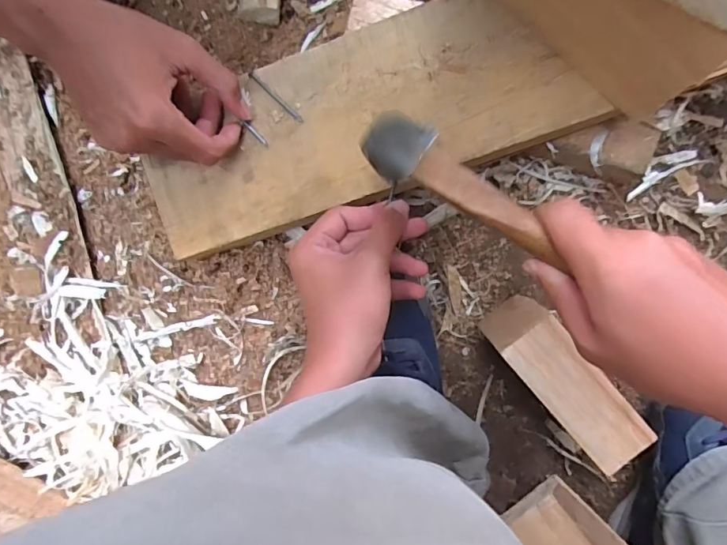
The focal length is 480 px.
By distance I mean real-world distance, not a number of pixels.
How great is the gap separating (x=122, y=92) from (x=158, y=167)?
0.091 metres

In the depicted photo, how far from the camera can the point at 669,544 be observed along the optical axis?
38.2 centimetres

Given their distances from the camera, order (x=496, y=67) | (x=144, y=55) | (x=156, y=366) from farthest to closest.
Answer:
1. (x=156, y=366)
2. (x=496, y=67)
3. (x=144, y=55)

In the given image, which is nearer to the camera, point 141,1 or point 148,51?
point 148,51

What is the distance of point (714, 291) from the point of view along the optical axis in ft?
0.736

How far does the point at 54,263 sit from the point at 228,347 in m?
0.173

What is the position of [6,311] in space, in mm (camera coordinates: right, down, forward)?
(-338, 37, 466)

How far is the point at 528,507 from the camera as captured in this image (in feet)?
1.138

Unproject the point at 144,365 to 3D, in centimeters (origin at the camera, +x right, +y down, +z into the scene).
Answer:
(-20.4, 8.7, 45.4)

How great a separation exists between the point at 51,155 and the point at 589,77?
455 mm

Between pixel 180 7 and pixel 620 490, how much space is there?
62.8 centimetres

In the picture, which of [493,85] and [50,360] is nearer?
[493,85]

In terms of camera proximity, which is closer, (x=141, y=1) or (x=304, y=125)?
(x=304, y=125)

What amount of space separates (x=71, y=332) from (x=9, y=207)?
0.425 ft

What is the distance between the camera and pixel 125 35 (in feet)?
0.989

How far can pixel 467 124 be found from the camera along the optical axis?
0.357m

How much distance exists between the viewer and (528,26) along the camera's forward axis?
341 mm

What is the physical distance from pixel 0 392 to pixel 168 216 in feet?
0.808

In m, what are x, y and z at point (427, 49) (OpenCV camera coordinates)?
(0.048, -0.165, 0.354)

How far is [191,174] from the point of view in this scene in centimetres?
38.4

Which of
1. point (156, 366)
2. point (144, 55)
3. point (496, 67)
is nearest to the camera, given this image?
point (144, 55)

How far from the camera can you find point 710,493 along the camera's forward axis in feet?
1.205

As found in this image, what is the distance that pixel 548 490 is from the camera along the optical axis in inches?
13.60
